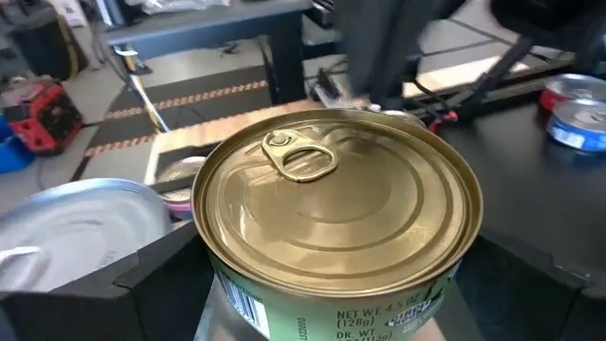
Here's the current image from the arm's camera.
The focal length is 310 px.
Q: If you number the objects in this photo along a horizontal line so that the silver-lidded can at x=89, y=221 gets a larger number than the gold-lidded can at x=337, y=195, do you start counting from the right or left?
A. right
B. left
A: A.
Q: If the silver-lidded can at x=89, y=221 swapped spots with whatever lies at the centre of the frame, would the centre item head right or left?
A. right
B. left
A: B.
